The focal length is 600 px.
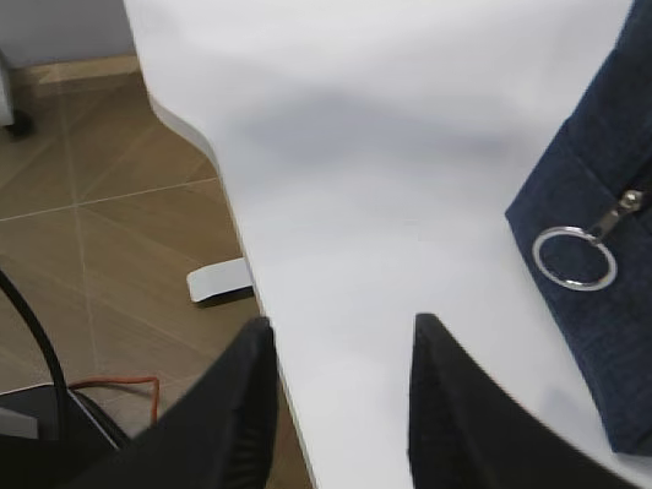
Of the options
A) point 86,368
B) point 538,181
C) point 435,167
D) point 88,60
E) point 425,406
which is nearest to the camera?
point 425,406

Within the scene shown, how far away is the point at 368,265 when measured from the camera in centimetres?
29.1

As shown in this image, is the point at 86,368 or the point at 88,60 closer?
the point at 86,368

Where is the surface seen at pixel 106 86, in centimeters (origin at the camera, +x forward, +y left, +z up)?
(142.6, 51.4, 37.0)

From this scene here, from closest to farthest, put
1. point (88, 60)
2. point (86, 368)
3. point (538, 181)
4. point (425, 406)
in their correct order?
point (425, 406) → point (538, 181) → point (86, 368) → point (88, 60)

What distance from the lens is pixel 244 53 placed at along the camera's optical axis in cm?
37.7

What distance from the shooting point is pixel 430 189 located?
322 millimetres

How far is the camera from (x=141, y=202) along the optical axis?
4.053 feet

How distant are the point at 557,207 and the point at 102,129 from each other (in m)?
1.271

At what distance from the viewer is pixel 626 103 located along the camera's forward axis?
0.195 m

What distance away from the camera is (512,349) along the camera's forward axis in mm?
270

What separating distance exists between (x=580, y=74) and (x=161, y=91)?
0.867 feet

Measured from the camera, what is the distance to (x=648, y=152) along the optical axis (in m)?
0.190

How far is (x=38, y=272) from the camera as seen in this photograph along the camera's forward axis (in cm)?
113.2

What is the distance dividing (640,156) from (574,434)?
0.396ft

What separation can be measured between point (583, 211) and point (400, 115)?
0.155m

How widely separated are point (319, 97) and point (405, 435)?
20.3 cm

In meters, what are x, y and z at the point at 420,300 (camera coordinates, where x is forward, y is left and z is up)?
(0.282, -0.045, -0.026)

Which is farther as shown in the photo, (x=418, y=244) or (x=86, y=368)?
(x=86, y=368)

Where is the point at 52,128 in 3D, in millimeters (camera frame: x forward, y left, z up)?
(1336, 596, 254)

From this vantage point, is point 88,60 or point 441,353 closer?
point 441,353

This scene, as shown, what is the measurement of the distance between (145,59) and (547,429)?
13.67 inches

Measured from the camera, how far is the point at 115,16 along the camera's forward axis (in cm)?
127.7
